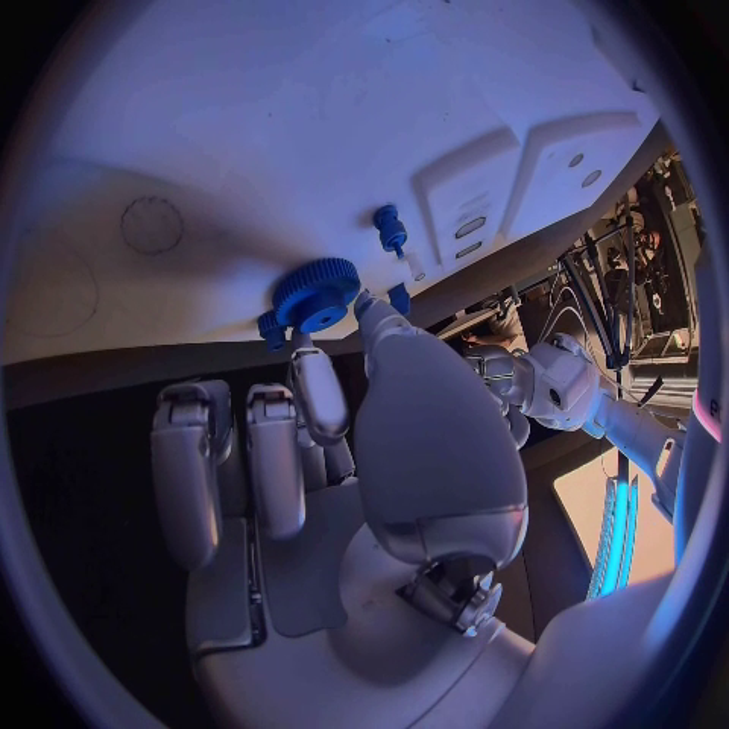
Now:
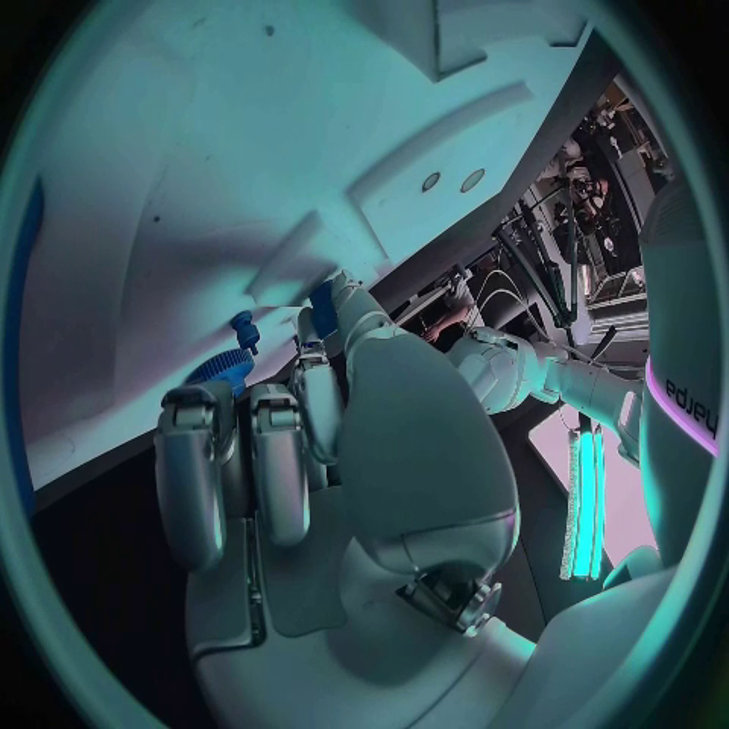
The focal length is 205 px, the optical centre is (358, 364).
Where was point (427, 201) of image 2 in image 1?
[563, 180]
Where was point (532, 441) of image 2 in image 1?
[557, 490]
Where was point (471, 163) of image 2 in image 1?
[598, 160]
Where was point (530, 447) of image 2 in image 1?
[554, 496]
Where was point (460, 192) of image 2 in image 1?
[579, 186]
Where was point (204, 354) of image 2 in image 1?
[321, 247]
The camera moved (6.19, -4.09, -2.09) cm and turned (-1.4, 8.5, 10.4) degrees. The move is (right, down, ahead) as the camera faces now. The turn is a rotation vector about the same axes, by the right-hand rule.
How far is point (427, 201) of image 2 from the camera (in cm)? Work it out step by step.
Same point in image 1: (563, 180)
Lens distortion: too large to triangulate
Depth ≈ 11.0 cm
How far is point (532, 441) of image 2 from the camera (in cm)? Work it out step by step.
Same point in image 1: (557, 490)
Lens distortion: too large to triangulate
Depth ≈ 165.1 cm
